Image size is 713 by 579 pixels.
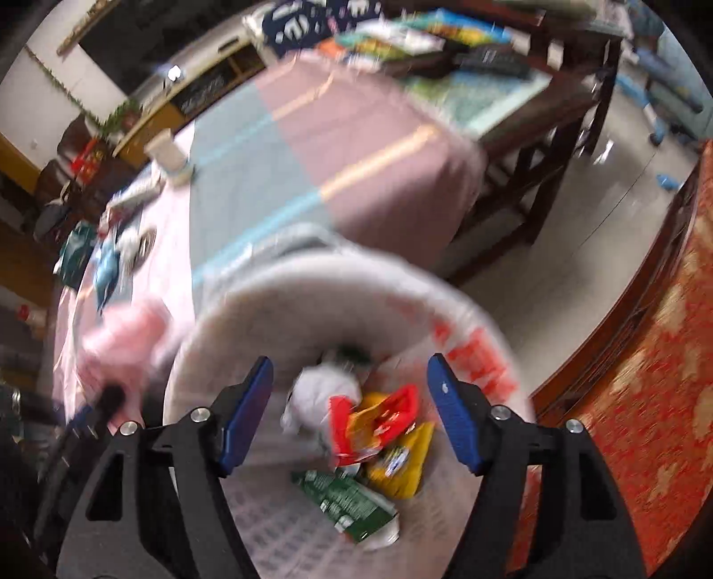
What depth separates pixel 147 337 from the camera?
108mm

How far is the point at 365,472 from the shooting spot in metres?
0.23

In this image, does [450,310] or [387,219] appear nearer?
[450,310]

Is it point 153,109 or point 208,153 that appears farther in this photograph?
point 153,109

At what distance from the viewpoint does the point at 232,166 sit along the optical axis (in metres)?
0.30

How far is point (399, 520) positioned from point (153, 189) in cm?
58.3

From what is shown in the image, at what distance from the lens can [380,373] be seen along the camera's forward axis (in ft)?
0.99

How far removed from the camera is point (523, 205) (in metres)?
0.56

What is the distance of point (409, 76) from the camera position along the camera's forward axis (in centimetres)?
27.9

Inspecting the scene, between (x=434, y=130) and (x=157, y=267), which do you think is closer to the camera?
(x=434, y=130)

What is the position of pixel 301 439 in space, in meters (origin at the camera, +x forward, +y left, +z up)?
(0.277, 0.059, -0.172)

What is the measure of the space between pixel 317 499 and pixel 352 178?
0.31m

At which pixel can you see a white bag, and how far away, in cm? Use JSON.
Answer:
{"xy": [311, 311], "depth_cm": 24.0}

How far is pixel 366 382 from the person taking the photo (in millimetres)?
294

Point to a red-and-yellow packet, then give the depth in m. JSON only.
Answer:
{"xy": [379, 419], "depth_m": 0.202}

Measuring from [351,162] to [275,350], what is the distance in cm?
19.4

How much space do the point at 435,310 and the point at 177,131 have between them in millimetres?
2577

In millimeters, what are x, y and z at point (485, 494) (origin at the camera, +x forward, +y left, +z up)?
(45, -31, -47)

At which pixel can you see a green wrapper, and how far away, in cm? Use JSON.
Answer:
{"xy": [348, 498], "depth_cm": 20.5}

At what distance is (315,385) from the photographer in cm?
24.0
